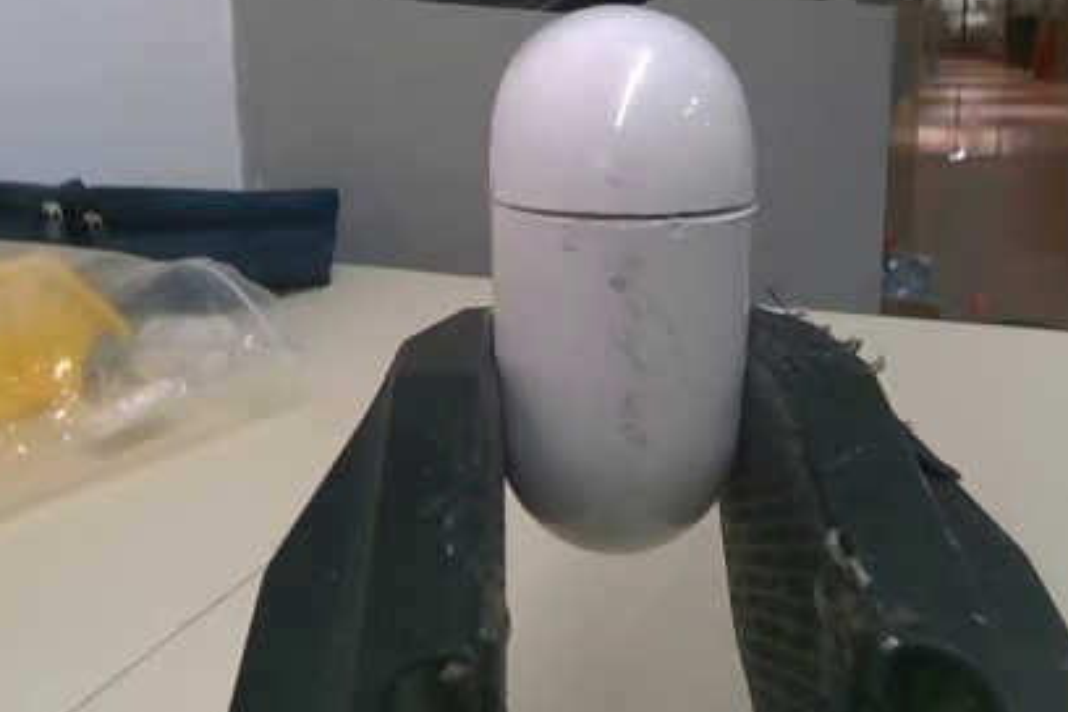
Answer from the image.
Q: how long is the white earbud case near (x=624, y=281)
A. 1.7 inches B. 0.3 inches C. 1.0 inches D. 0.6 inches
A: A.
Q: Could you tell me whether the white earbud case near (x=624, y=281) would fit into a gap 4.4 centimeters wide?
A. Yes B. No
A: A.
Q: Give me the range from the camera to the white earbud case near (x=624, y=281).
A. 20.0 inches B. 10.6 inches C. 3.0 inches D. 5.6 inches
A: C.
